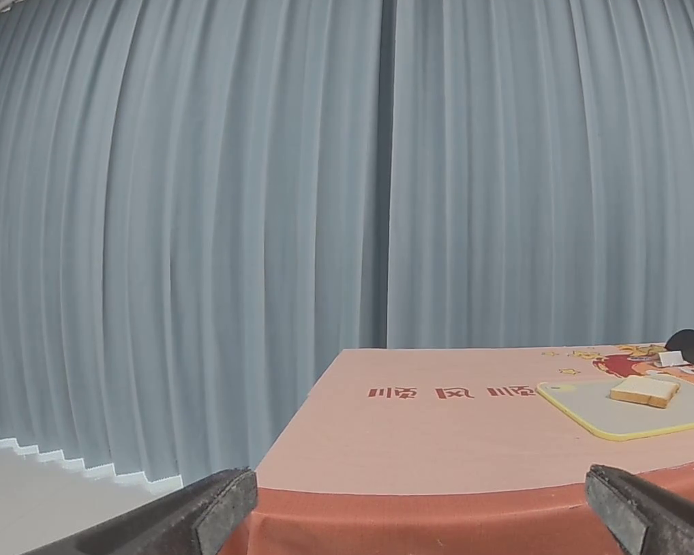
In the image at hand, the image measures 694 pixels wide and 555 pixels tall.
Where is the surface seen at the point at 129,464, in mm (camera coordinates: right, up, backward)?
(-1056, -850, -1435)

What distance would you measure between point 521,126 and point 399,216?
0.634 meters

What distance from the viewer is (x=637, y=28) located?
112.3 centimetres

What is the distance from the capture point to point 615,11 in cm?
113.9

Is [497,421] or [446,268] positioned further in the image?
[446,268]

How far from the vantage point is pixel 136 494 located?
4.261 feet

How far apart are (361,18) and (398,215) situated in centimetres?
86.4

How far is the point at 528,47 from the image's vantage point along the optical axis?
1226mm

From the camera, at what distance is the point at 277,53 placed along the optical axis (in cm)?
131.9

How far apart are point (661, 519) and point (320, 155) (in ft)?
4.460

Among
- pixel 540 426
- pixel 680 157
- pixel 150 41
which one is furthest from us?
pixel 150 41

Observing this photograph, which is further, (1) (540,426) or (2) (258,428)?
(2) (258,428)

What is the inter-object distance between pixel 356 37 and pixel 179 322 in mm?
1343

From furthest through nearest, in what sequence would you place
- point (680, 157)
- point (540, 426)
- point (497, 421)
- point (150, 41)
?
point (150, 41), point (680, 157), point (497, 421), point (540, 426)

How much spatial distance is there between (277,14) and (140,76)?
67.6cm

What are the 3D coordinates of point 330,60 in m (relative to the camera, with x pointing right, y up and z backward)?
(-0.085, 0.862, -1.306)

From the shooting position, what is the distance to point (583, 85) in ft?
3.858

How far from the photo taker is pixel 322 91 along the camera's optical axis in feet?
4.213

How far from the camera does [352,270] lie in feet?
4.165

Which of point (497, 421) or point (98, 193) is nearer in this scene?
point (497, 421)

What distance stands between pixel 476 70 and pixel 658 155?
2.886ft

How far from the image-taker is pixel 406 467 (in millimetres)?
268

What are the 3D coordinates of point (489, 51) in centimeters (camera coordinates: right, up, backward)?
(54.8, 93.8, -123.9)
